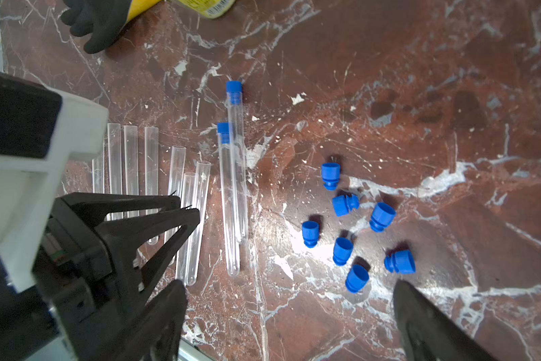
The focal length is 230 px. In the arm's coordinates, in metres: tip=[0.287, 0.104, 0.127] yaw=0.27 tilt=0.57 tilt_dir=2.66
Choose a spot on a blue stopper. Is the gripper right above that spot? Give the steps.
Blue stopper: pixel (383, 213)
Going straight down, the gripper lands at: (343, 214)
Error right in the image: about 0.031 m
Error up in the image: about 0.005 m
Image right, in the arm's axes = (cos(yaw), sin(yaw)) = (cos(0.27), sin(0.27)) = (0.964, 0.267)
Image up, in the arm's axes = (-sin(yaw), cos(yaw)) = (-0.267, 0.964)
Move = error right * image right + error up * image up = 0.031 * (0.964, 0.267) + 0.005 * (-0.267, 0.964) = (0.029, 0.013) m
New position = tip + move = (0.287, 0.104) + (0.029, 0.013) = (0.316, 0.117) m
Length of the move = sqrt(0.029^2 + 0.013^2) = 0.032 m
Lined up (within 0.02 m)? 0.032 >= 0.02, so no
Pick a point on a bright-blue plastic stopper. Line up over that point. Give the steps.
Bright-blue plastic stopper: pixel (399, 261)
Going straight down, the gripper lands at: (343, 214)
Error right in the image: about 0.044 m
Error up in the image: about -0.029 m
Image right, in the arm's axes = (cos(yaw), sin(yaw)) = (cos(0.27), sin(0.27)) = (0.964, 0.267)
Image up, in the arm's axes = (-sin(yaw), cos(yaw)) = (-0.267, 0.964)
Move = error right * image right + error up * image up = 0.044 * (0.964, 0.267) + (-0.029) * (-0.267, 0.964) = (0.050, -0.016) m
New position = tip + move = (0.287, 0.104) + (0.050, -0.016) = (0.337, 0.088) m
Length of the move = sqrt(0.050^2 + (-0.016)^2) = 0.052 m
Lined up before the move (within 0.02 m)? 0.052 >= 0.02, so no
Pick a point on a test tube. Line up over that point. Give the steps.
Test tube: pixel (204, 165)
Going straight down, the gripper lands at: (343, 214)
Error right in the image: about -0.166 m
Error up in the image: about 0.028 m
Image right, in the arm's axes = (cos(yaw), sin(yaw)) = (cos(0.27), sin(0.27)) = (0.964, 0.267)
Image up, in the arm's axes = (-sin(yaw), cos(yaw)) = (-0.267, 0.964)
Move = error right * image right + error up * image up = -0.166 * (0.964, 0.267) + 0.028 * (-0.267, 0.964) = (-0.168, -0.017) m
New position = tip + move = (0.287, 0.104) + (-0.168, -0.017) = (0.119, 0.087) m
Length of the move = sqrt((-0.168)^2 + (-0.017)^2) = 0.169 m
Lined up before the move (within 0.02 m)? 0.169 >= 0.02, so no
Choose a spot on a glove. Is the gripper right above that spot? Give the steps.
Glove: pixel (105, 0)
Going straight down, the gripper lands at: (343, 214)
Error right in the image: about -0.307 m
Error up in the image: about 0.224 m
Image right, in the arm's axes = (cos(yaw), sin(yaw)) = (cos(0.27), sin(0.27)) = (0.964, 0.267)
Image up, in the arm's axes = (-sin(yaw), cos(yaw)) = (-0.267, 0.964)
Move = error right * image right + error up * image up = -0.307 * (0.964, 0.267) + 0.224 * (-0.267, 0.964) = (-0.356, 0.134) m
New position = tip + move = (0.287, 0.104) + (-0.356, 0.134) = (-0.069, 0.238) m
Length of the move = sqrt((-0.356)^2 + 0.134^2) = 0.380 m
Lined up (within 0.02 m)? 0.380 >= 0.02, so no
